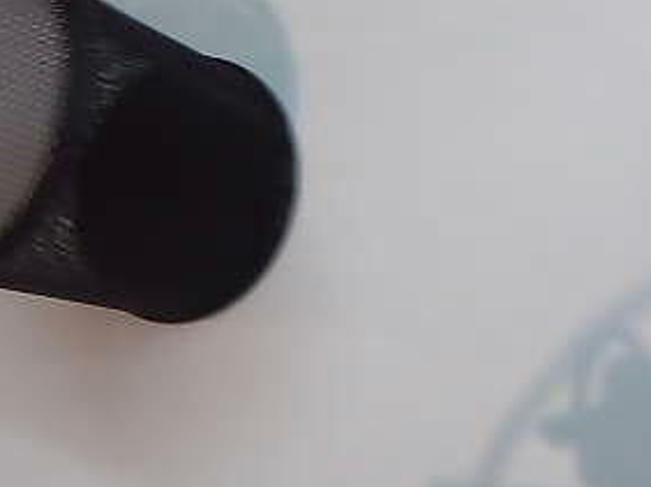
- The surface at (481, 8) — depth (m)? Leave out the unit.
= 0.289
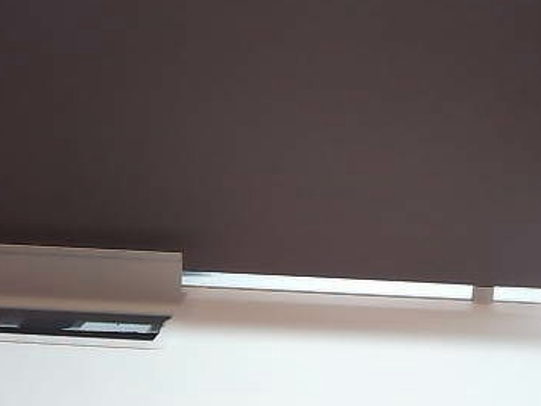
- The surface at (403, 35) — depth (m)? Leave out the unit.
= 0.665
